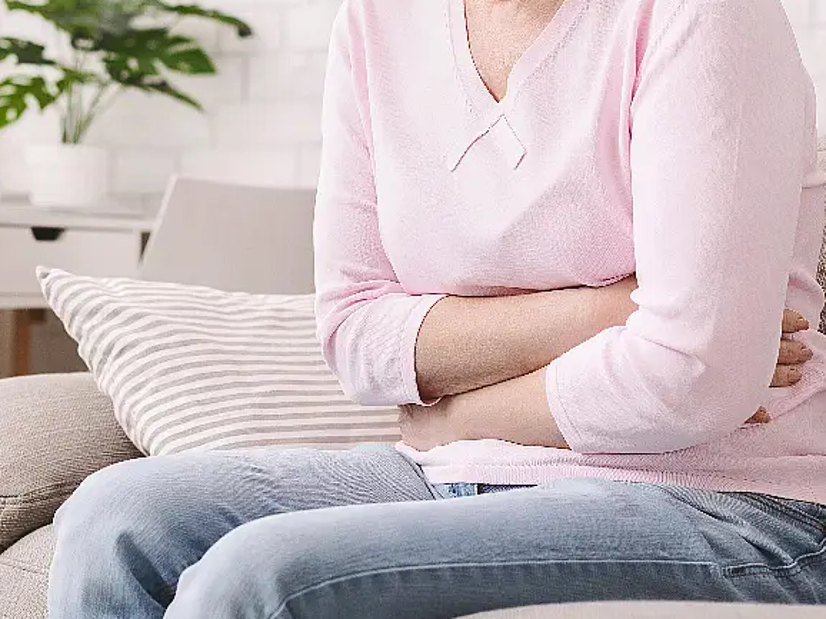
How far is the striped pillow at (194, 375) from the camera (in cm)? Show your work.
Endpoints: (37, 271), (397, 436)
Physical size ≈ 42.4 cm
Size in pixels = sqrt((397 - 37)^2 + (436 - 271)^2) = 396 px
Focal length ≈ 1540 px
Distance = focal length * physical size / size in pixels = 1540 * 42.4 / 396 = 164.9 cm
